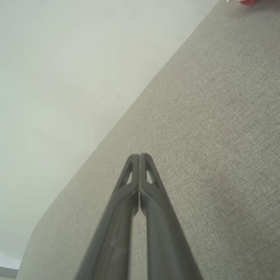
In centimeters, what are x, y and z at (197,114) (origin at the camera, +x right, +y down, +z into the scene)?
(7.4, -3.4, 24.8)

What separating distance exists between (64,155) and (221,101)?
59.0cm

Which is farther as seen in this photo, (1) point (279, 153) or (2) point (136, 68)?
(2) point (136, 68)

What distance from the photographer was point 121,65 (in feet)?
1.865

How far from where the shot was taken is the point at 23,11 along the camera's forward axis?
0.484 metres

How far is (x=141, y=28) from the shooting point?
0.531 metres

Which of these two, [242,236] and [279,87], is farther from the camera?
[279,87]

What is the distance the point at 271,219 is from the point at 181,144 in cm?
13.4

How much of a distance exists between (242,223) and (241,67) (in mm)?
184

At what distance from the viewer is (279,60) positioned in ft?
0.625

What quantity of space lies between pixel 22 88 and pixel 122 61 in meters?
0.297

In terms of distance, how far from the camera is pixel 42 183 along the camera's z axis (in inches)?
28.51

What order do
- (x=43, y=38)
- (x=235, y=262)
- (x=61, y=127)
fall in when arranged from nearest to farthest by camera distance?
(x=235, y=262) < (x=43, y=38) < (x=61, y=127)

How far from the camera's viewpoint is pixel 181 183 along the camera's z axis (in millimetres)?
206

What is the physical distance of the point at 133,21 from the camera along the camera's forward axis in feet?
1.712

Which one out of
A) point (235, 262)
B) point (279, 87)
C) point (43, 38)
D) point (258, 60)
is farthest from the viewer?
point (43, 38)

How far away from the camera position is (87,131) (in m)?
0.649

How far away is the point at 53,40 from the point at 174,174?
0.498m

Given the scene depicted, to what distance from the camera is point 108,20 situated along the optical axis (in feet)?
1.692

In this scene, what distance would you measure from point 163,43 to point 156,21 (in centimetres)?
5.4

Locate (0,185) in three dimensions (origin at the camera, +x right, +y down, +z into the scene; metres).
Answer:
(-0.521, 0.168, 0.709)

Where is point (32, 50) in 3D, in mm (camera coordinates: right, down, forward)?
(-282, -237, 526)

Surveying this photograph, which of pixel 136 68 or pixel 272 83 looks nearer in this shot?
pixel 272 83
